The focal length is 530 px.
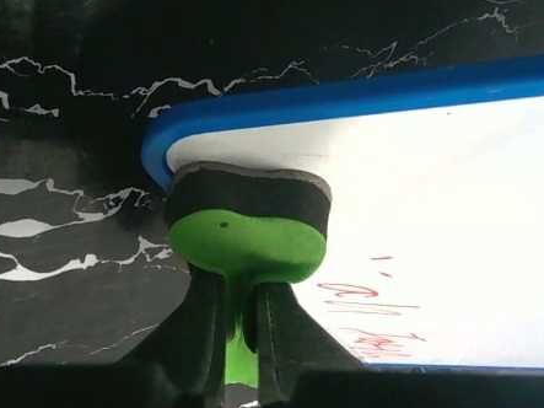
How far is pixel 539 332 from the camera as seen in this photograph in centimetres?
23.1

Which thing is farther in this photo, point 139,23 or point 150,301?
point 150,301

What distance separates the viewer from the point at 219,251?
121 millimetres

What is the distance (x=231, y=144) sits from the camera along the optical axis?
11.0 cm

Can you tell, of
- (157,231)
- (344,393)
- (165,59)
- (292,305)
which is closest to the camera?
(344,393)

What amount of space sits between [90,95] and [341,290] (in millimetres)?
115

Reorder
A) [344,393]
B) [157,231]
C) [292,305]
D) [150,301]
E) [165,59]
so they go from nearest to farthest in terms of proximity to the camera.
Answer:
[344,393], [292,305], [165,59], [157,231], [150,301]

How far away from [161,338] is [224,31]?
0.276ft

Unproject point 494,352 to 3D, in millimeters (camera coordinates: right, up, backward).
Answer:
(111, -74, -270)

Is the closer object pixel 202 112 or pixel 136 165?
pixel 202 112

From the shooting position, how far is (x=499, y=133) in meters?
0.101

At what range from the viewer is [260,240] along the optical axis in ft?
0.388

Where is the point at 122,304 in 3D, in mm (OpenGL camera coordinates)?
(-54, -36, -189)

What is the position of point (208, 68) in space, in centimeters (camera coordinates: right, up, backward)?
(-1.7, 3.7, -14.3)

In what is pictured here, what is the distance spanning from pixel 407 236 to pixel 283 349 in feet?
0.247

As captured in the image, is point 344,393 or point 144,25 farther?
point 144,25

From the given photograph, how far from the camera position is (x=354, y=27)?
0.164m

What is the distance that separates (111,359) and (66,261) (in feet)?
0.214

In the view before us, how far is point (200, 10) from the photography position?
13.0 centimetres

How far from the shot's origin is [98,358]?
7.97 inches

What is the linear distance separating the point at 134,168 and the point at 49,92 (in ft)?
0.117

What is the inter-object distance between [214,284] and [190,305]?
0.047 ft

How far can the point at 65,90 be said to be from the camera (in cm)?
12.4
